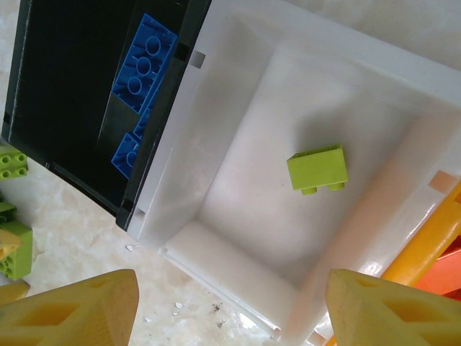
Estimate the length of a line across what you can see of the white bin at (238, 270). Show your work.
Real size ≈ 11.9 cm
Edge pixels: (167, 125), (419, 226)
Apparent size = √((419 − 167)² + (226 − 125)²) = 271 px
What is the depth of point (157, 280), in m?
0.273
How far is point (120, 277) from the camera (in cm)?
8.3
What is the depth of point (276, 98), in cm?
19.5
